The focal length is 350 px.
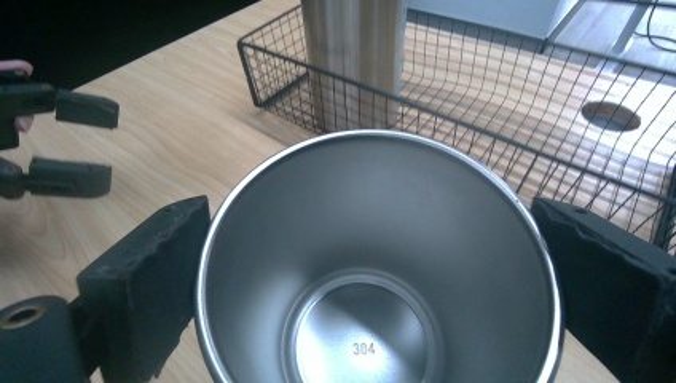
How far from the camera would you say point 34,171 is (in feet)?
0.655

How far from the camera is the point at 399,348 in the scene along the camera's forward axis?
0.338ft

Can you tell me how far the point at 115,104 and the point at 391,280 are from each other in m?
0.269

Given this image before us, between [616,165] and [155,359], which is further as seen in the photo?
[616,165]

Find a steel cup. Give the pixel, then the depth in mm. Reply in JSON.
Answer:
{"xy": [375, 264], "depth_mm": 115}

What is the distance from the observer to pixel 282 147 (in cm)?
34.3

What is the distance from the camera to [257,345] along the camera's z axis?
0.088 metres

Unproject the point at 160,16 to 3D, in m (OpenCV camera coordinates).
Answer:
(-0.543, -0.535, 1.056)

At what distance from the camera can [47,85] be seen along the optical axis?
25.2 cm

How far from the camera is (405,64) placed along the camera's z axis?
16.89 inches

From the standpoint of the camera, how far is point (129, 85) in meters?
0.450

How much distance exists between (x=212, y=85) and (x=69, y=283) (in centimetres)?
27.0

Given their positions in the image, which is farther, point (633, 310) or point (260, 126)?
point (260, 126)

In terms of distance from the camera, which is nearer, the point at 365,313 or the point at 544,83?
the point at 365,313

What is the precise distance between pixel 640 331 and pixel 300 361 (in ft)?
0.264

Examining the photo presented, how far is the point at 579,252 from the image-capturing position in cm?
7.3

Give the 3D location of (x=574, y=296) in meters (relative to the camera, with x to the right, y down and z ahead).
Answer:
(0.052, 0.023, 0.076)

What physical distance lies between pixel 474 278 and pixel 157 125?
1.278 ft
